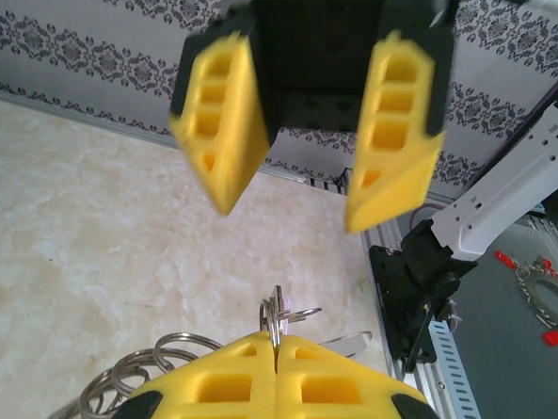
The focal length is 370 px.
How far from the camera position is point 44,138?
0.568 metres

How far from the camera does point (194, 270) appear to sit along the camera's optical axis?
1.625 feet

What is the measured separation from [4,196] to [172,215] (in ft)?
0.708

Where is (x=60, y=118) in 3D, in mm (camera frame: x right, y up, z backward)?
(-364, 152, -611)

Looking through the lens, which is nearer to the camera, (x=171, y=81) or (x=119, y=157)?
(x=119, y=157)

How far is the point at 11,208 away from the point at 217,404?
1.726 ft

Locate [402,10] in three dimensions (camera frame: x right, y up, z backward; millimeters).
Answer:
(43, 70, -131)

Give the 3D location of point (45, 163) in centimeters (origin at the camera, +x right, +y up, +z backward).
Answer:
(-34.2, 6.8, -53.6)

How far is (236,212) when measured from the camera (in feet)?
1.963

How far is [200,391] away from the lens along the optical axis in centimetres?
7.0

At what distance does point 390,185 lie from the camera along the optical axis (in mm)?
115

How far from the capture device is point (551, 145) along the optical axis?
1.228ft

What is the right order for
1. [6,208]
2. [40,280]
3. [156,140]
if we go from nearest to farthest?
[40,280] < [6,208] < [156,140]

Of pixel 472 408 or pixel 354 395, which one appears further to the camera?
pixel 472 408

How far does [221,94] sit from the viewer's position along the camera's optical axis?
13.9 centimetres

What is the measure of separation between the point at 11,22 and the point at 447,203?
89.2cm

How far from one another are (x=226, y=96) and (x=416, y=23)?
2.77 inches

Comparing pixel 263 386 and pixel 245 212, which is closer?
pixel 263 386

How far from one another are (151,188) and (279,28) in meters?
0.463

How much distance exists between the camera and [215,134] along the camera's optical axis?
14.0cm

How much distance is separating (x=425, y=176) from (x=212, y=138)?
0.074m

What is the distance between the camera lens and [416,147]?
4.54 inches

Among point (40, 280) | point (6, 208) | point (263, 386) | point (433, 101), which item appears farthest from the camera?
point (6, 208)
